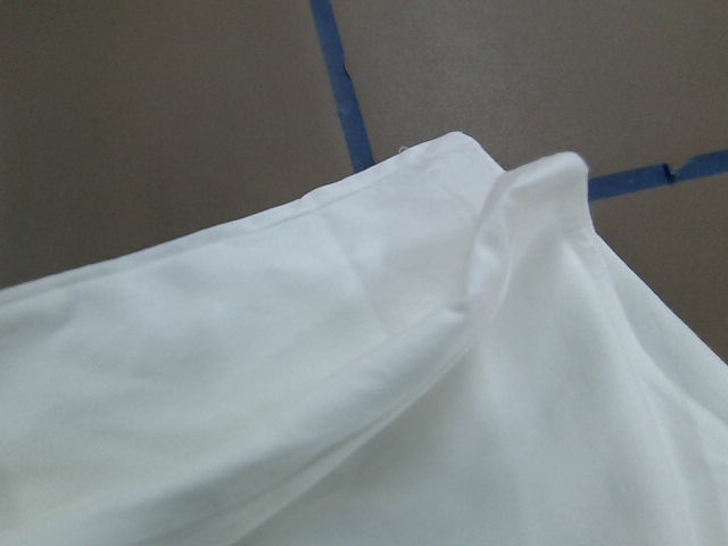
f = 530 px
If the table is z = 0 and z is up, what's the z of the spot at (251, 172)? 0.0 cm
